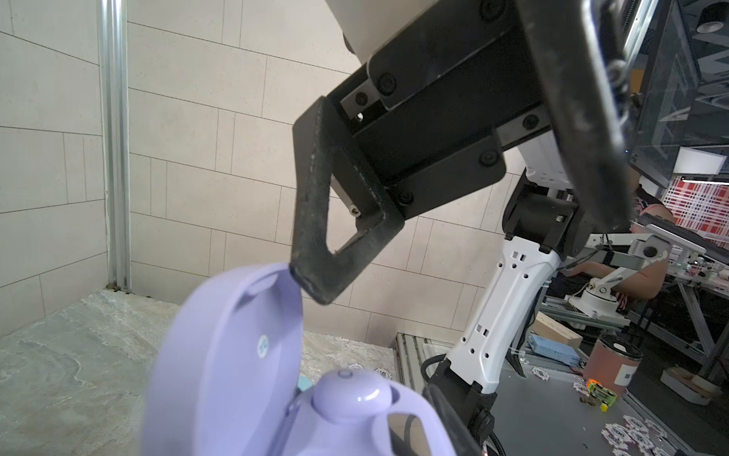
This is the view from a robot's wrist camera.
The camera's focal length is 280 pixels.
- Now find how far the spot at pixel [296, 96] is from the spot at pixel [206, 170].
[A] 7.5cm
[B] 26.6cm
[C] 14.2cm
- B
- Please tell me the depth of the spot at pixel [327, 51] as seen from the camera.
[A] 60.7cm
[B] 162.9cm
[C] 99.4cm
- A
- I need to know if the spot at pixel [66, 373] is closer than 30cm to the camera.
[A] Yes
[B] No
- B
